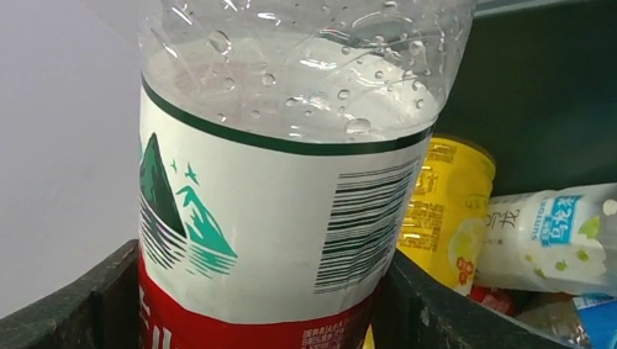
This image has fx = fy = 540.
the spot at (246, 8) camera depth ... 0.092 m.
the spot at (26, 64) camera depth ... 0.709 m.
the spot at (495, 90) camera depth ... 0.305 m.
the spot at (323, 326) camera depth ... 0.106 m.
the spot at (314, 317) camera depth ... 0.103 m.
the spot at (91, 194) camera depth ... 0.785 m.
